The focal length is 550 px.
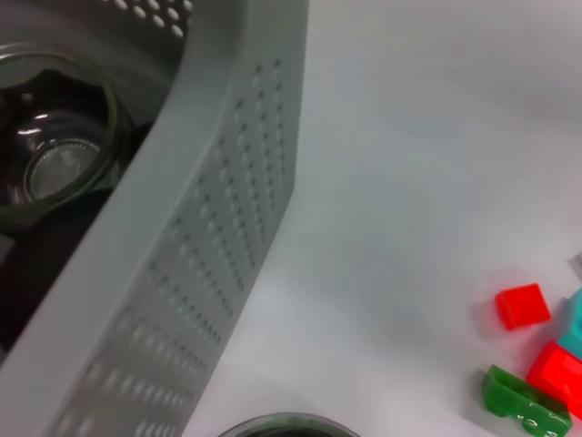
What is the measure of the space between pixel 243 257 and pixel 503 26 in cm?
19.7

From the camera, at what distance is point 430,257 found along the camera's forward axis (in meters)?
0.24

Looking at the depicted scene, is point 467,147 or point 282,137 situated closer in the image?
point 282,137

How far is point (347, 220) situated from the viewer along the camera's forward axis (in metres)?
0.25

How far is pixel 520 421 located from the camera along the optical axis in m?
0.21

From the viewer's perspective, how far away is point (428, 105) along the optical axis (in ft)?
0.90

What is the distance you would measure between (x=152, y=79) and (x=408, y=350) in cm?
17.0

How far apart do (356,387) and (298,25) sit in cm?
14.5

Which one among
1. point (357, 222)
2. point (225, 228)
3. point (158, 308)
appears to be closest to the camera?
point (158, 308)

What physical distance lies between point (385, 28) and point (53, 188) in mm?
182

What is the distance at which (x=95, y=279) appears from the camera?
0.08 m

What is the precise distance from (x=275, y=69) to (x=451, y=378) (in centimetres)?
15.0

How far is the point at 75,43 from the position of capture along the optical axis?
25.9 centimetres

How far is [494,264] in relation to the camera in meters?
0.24

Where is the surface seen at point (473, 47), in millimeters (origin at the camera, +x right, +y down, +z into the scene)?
(96, -89, 285)

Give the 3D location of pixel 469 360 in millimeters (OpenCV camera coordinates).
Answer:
(76, 57, 230)

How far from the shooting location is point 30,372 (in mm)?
78

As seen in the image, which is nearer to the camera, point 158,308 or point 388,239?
point 158,308

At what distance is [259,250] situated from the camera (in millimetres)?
217

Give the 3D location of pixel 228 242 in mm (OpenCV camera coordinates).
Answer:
(-17, 6, 164)

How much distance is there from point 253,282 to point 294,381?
4.4cm

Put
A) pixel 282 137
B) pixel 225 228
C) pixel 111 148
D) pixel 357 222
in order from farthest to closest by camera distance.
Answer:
pixel 357 222 > pixel 111 148 > pixel 282 137 > pixel 225 228

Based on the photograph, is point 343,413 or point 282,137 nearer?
point 282,137
